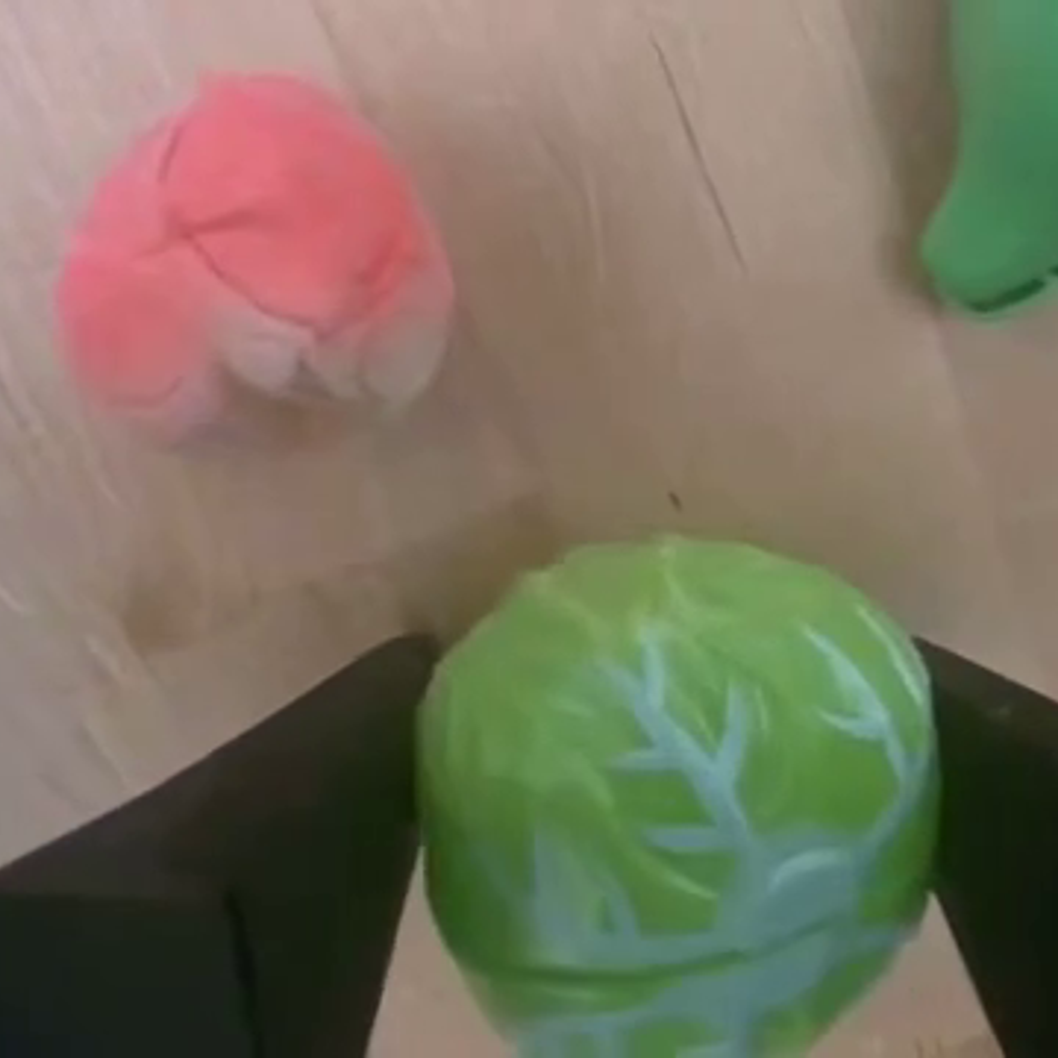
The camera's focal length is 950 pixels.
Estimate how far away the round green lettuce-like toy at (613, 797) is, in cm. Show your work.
True span ≈ 4.7 cm
Edge pixels: (421, 797), (936, 797)
Apparent span = 936 - 421 = 515 px
Distance from the camera = focal length × true span / apparent span = 950 × 4.7 / 515 = 8.7 cm
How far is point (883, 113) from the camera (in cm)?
9.6
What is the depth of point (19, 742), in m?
0.11
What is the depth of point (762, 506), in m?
0.11
